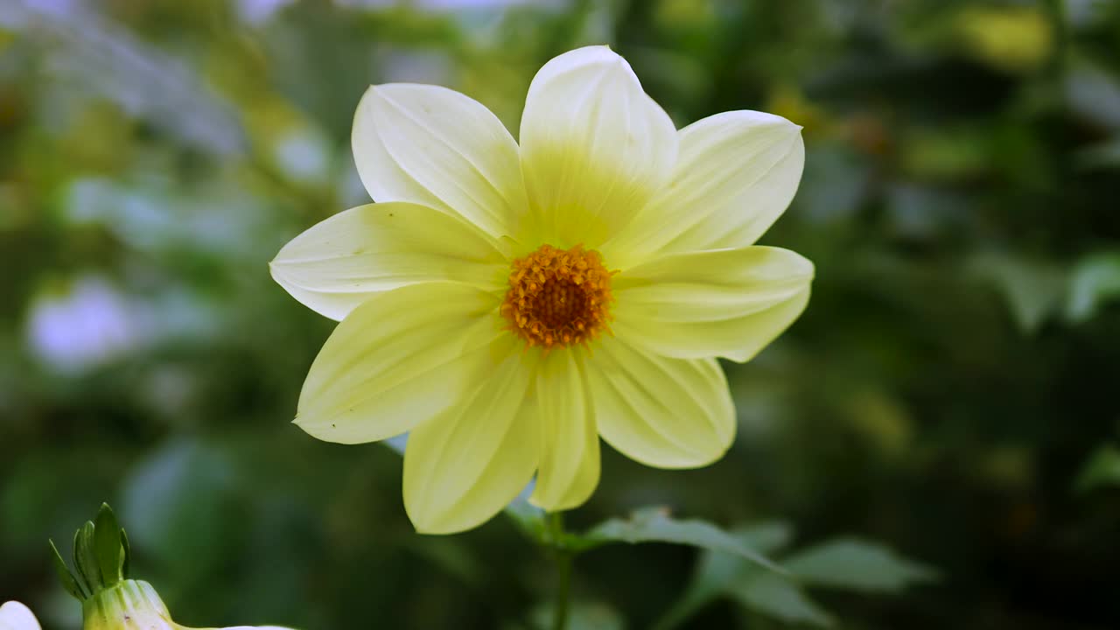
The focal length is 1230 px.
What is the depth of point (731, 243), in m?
0.184
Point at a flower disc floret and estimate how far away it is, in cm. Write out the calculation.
Pixel: (559, 297)
Opposite edges: (502, 314), (616, 271)
Span in pixels = √((616 − 502)² + (314 − 271)²) = 122 px
Physical span ≈ 1.9 cm
Depth = focal length × physical span / span in pixels = 1230 × 1.9 / 122 = 19.2 cm
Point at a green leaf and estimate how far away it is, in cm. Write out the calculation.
Pixel: (668, 533)
Opposite edges: (575, 537), (783, 570)
Span in pixels = √((783 − 575)² + (570 − 537)²) = 211 px
Physical span ≈ 3.2 cm
Depth = focal length × physical span / span in pixels = 1230 × 3.2 / 211 = 18.7 cm
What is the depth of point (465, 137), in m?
0.178
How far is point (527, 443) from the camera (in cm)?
18.6
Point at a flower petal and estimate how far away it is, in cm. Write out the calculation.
Pixel: (383, 255)
Opposite edges: (269, 266), (493, 246)
Span in pixels = √((493 − 269)² + (266 − 246)²) = 225 px
Physical span ≈ 3.3 cm
Depth = focal length × physical span / span in pixels = 1230 × 3.3 / 225 = 18.0 cm
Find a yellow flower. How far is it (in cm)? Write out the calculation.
Pixel: (544, 283)
Opposite edges: (303, 391), (800, 176)
Span in pixels = √((800 − 303)² + (391 − 176)²) = 542 px
Physical span ≈ 8.1 cm
Depth = focal length × physical span / span in pixels = 1230 × 8.1 / 542 = 18.4 cm
